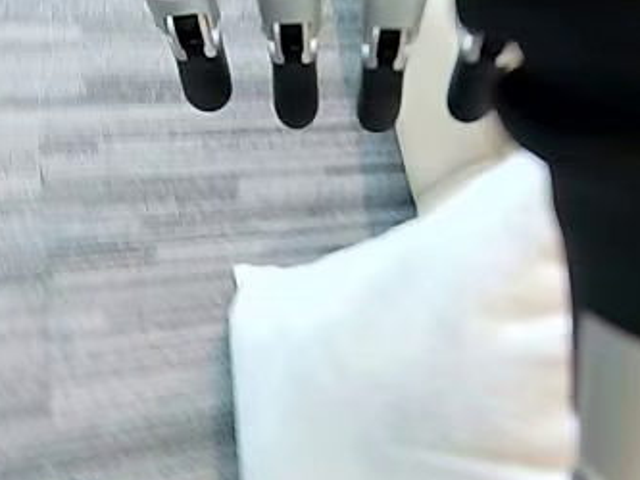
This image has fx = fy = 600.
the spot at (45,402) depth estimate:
57.2 centimeters.
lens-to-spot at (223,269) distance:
63.0 centimeters.
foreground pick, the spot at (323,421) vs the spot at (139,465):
The spot at (323,421).
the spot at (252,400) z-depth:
56.8 centimeters.
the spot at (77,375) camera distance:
58.2 centimeters.
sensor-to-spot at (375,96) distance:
18.1 centimeters.
